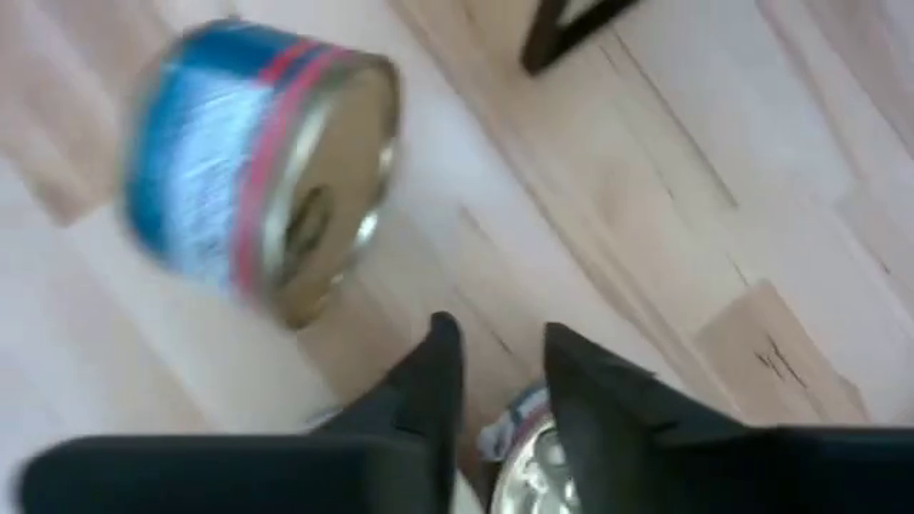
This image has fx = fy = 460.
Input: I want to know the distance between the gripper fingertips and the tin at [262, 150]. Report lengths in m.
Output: Roughly 0.071 meters.
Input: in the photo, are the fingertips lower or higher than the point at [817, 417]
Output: In the photo, the fingertips appear higher than the point at [817, 417].
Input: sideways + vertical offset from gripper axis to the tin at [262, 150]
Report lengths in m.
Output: Move the gripper 0.056 meters to the left and 0.043 meters up.
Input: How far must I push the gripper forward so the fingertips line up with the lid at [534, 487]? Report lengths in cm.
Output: 4.0 centimeters more.
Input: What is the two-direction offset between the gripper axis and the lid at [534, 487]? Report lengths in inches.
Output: Aligning the claw with the lid at [534, 487] in the gripper's own frame takes 0.7 inches to the right and 3.5 inches down.
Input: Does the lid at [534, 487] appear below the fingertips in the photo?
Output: Yes.
